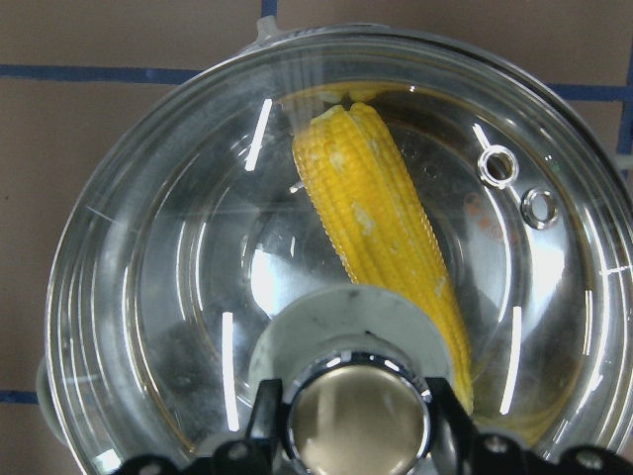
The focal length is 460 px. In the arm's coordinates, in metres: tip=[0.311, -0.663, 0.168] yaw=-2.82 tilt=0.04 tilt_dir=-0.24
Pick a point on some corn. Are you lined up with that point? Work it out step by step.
Corn: pixel (350, 163)
Where the gripper would land: (352, 403)
Gap right in the picture ≈ 0.003 m
Gap up in the picture ≈ 0.087 m
Picture right, in the arm's axes = (cos(yaw), sin(yaw)) = (cos(-2.82), sin(-2.82)) = (-0.949, -0.316)
Picture up, in the arm's axes = (-sin(yaw), cos(yaw)) = (0.316, -0.949)
Move = gap right × picture right + gap up × picture up = 0.003 × (-0.949, -0.316) + 0.087 × (0.316, -0.949) = (0.025, -0.084) m
Target = tip + move = (0.311, -0.663) + (0.025, -0.084) = (0.336, -0.747) m
Distance to move = √(0.025² + (-0.084)²) = 0.088 m
Lined up (within 0.02 m)? 0.088 ≥ 0.02, so no
